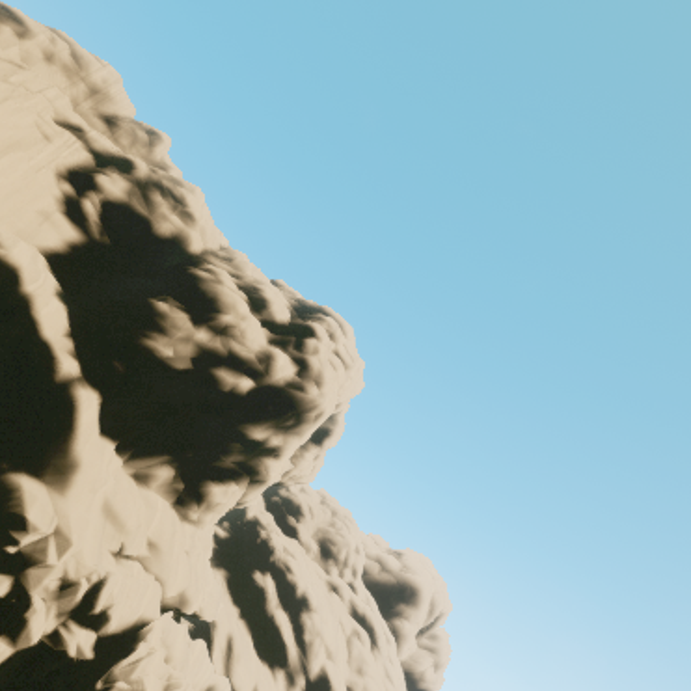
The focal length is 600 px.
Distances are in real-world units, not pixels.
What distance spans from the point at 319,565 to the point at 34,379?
1620 inches

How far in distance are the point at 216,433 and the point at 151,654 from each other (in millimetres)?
10445

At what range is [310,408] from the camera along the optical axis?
31.1 m

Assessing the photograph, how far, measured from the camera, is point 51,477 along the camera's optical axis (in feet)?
68.8

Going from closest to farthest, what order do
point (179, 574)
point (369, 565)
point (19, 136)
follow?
point (179, 574) < point (19, 136) < point (369, 565)

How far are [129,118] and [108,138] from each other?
3539 millimetres

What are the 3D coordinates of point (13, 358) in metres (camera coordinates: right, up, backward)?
(-12.92, -0.50, -22.03)

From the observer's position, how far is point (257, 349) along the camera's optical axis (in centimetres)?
2994

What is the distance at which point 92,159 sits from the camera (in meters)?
32.2

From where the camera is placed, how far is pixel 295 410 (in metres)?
30.6

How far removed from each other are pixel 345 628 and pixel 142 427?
32.9m

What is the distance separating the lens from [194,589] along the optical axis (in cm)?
2510

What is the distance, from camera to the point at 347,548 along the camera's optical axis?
2392 inches

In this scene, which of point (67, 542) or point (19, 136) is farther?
point (19, 136)

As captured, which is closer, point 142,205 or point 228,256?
point 142,205

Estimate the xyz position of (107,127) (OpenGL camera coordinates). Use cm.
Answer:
(-1566, 1420, -3716)

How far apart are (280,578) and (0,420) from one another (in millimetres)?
32628

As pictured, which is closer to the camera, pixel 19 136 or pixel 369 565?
pixel 19 136

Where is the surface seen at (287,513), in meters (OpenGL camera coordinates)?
(-6.04, -16.53, -59.14)

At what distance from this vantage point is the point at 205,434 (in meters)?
28.2

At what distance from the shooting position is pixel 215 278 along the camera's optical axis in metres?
31.4

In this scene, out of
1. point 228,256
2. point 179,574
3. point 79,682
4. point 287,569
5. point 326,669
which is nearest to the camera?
point 79,682

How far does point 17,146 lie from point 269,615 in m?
35.6
